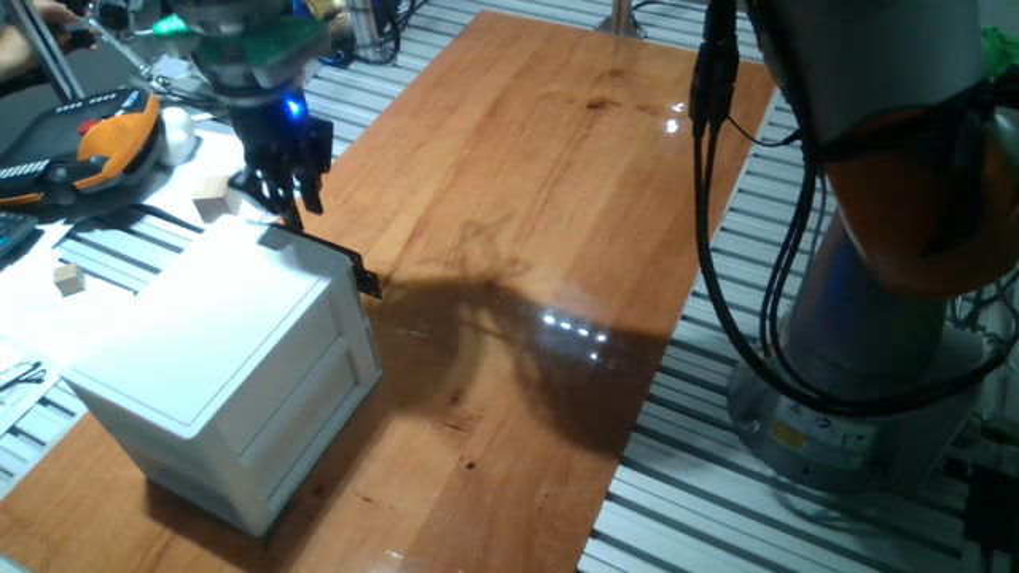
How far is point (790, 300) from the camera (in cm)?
71.0
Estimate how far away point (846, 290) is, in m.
0.67
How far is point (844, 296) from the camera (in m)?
0.67
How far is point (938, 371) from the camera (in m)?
0.66
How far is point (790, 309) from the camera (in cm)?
70.7
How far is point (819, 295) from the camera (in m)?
0.68
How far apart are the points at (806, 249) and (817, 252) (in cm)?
1.8
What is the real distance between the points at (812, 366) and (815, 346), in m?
0.02
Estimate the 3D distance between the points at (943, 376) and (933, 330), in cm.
5.1
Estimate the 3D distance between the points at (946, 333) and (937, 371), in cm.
3.6
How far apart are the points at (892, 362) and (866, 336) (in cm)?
3.0
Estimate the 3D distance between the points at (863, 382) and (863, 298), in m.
0.08
